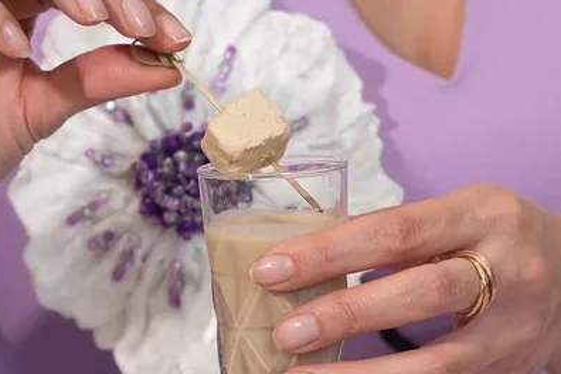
**Question:** Tell me if the marshmallow cube @ (247, 135) is nearer to the camera than 1000 mm. (Y/N)
**Answer:** Y.

**Question:** How far apart, point to point, are the marshmallow cube @ (247, 135) and the glass of creamy drink @ (244, 244)? Reply in plain English.
**Answer:** Estimated: 38 mm.

**Question:** Along the viewing direction, how far away is the white fabric flower applique @ (153, 165)? Reply in plain English.
**Answer:** About 712 mm.

**Question:** How far back from the lens is the glass of creamy drink @ (244, 244)? Reply in plain English.
**Answer:** 593 mm.

**Question:** i need the depth for the gold band ring @ (485, 285)
Reply in plain English.
**Answer:** I'd estimate 575 mm.

